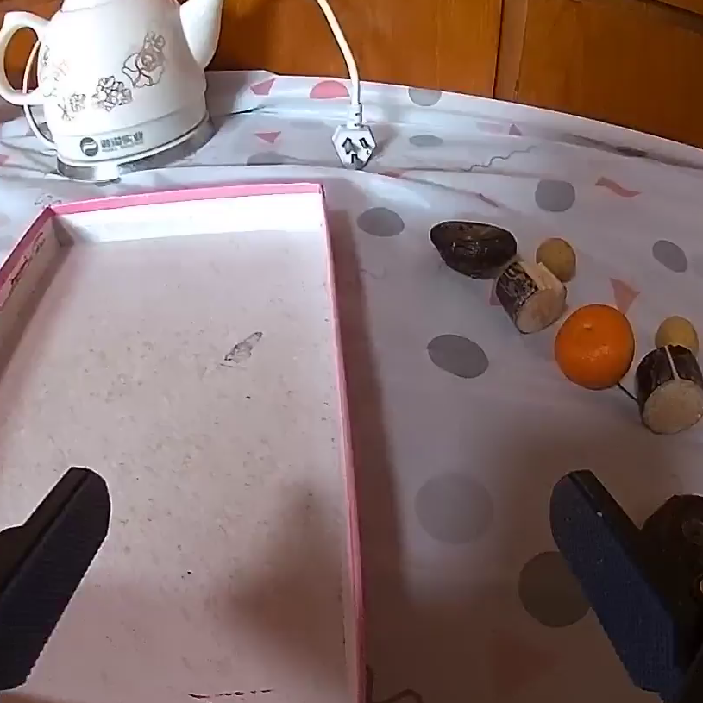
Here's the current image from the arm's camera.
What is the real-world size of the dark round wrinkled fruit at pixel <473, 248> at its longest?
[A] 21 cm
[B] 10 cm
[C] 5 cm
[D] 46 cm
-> C
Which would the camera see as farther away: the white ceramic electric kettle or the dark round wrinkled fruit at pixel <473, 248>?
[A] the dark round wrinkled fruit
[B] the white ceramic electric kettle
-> B
